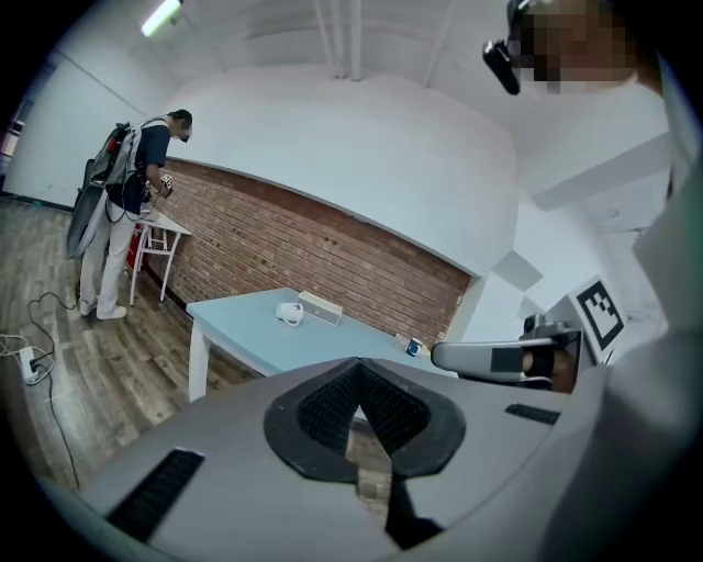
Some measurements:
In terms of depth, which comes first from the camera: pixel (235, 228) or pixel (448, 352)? Pixel (448, 352)
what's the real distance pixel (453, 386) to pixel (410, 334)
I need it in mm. 1186 mm
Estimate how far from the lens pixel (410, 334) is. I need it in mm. 1140 mm
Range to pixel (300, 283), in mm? 1153 mm
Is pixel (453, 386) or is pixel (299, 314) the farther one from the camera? Pixel (299, 314)
